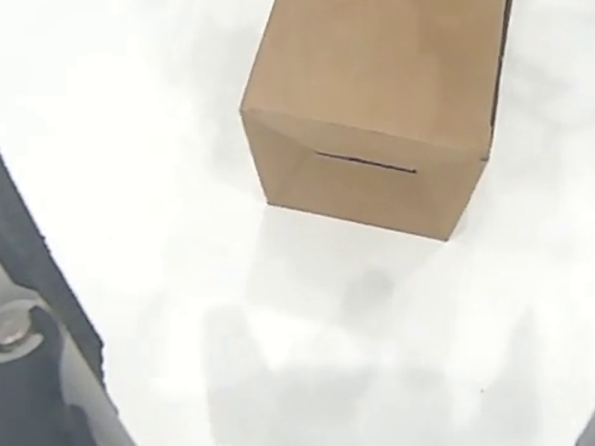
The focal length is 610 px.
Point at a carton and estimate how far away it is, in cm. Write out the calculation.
Location: (378, 57)
Opposite edges: (263, 38), (498, 88)
Size in the image = sqrt((498 - 263)^2 + (88 - 38)^2) = 240 px
Actual size: about 8.0 cm
Depth = focal length * actual size / size in the image = 610 * 8.0 / 240 = 20.3 cm
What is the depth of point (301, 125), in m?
0.196
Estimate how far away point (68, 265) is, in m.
0.248
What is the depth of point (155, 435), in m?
0.221
